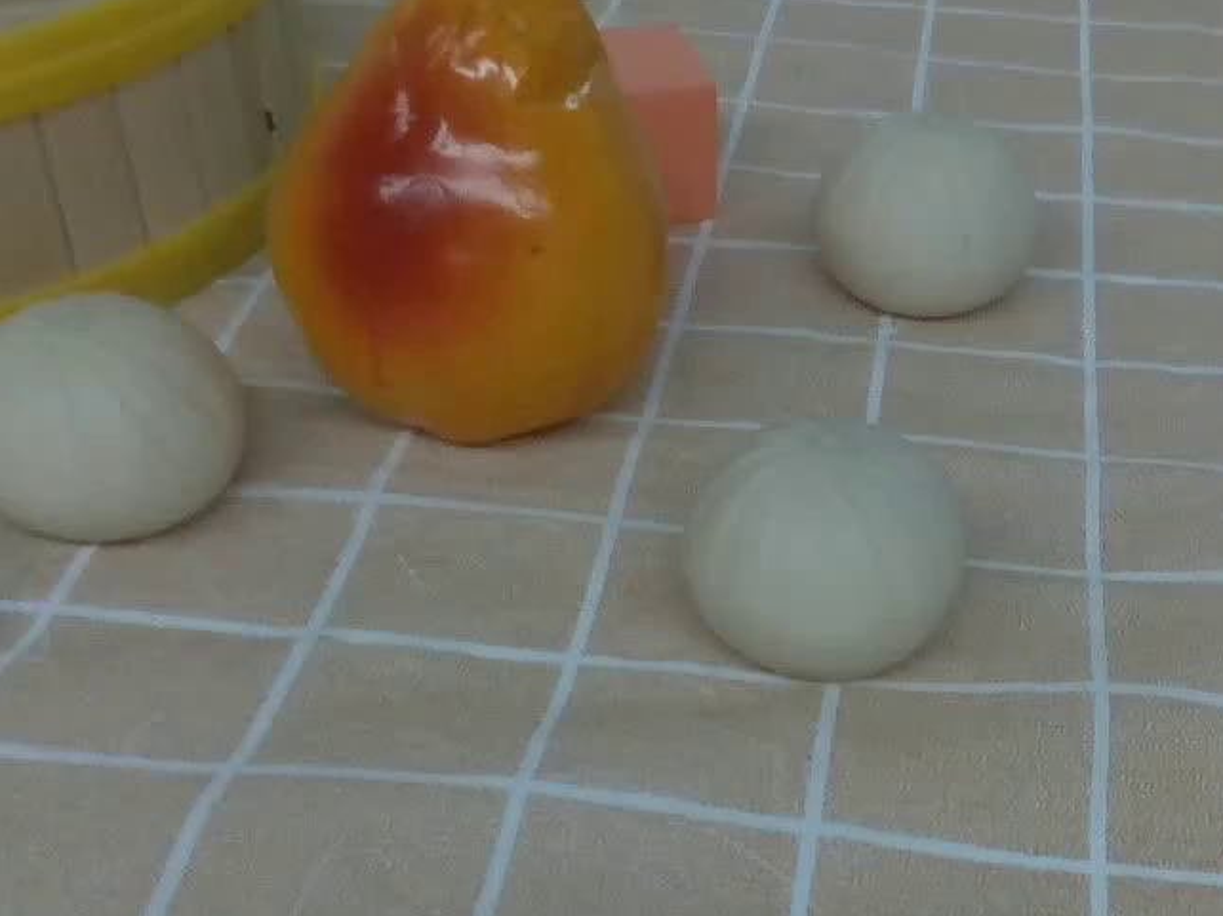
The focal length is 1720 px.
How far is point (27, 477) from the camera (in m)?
0.321
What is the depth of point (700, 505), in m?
0.317
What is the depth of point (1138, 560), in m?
0.348
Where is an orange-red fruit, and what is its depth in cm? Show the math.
Position in the image: (467, 221)
Edges: (301, 134), (670, 279)
Size in pixels = sqrt((670 - 301)^2 + (279 - 134)^2) = 396 px
Actual size: about 7.7 cm
Depth = focal length * actual size / size in pixels = 1720 * 7.7 / 396 = 33.4 cm
